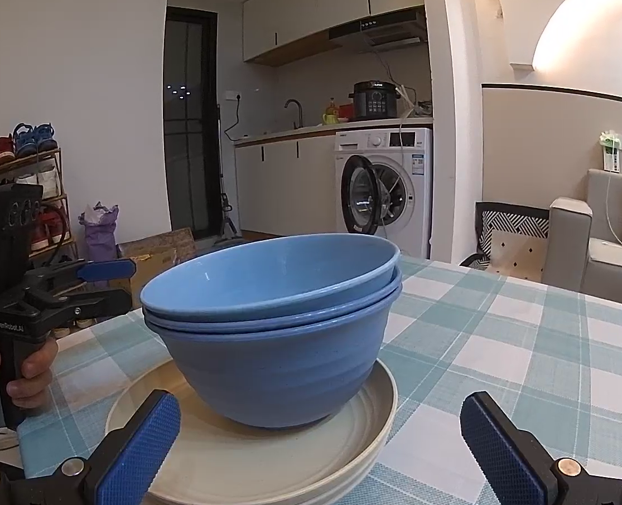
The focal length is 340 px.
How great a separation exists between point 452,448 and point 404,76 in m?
2.425

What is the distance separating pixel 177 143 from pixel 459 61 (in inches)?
83.22

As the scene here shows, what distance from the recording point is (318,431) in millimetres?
209

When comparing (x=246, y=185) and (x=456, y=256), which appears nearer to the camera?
(x=456, y=256)

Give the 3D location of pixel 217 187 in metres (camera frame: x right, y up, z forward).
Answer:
(-0.794, 0.572, 2.813)

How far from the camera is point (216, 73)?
2.563m

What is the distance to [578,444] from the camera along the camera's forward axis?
0.167 m

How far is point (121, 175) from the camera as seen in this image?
5.463 ft

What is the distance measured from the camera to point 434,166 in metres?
1.669

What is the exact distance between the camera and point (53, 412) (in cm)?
22.6

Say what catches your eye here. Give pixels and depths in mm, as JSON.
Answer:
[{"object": "washing machine", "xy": [383, 187], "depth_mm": 1736}]

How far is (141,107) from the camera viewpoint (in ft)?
5.467

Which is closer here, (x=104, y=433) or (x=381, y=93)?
(x=104, y=433)

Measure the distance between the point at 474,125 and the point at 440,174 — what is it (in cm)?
46.8

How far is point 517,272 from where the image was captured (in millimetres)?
1844

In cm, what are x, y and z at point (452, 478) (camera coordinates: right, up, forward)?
(9.1, -14.1, 16.9)

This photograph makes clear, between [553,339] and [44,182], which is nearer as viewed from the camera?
[553,339]

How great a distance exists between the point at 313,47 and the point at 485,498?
294.1cm
